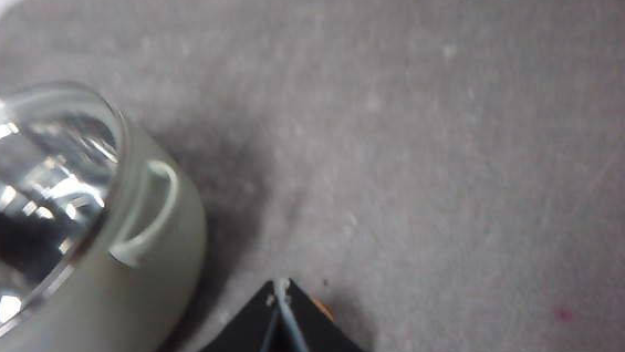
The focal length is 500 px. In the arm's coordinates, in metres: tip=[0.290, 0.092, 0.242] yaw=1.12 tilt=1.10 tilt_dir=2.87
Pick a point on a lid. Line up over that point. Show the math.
Lid: at (17, 186)
Spot straight below the gripper: below the image
Offset right in the image ≈ -0.283 m
Offset up in the image ≈ 0.219 m
Image right, in the arm's axes = (cos(yaw), sin(yaw)) = (cos(1.12), sin(1.12)) = (0.436, 0.900)
Image up, in the arm's axes = (-sin(yaw), cos(yaw)) = (-0.900, 0.436)
Move = offset right × image right + offset up × image up = -0.283 × (0.436, 0.900) + 0.219 × (-0.900, 0.436) = (-0.320, -0.159) m
Target = tip + move = (0.290, 0.092) + (-0.320, -0.159) = (-0.030, -0.067) m
Length of the move = √((-0.320)² + (-0.159)²) = 0.357 m
Lined up to begin with (within 0.02 m)? 0.357 ≥ 0.02, so no
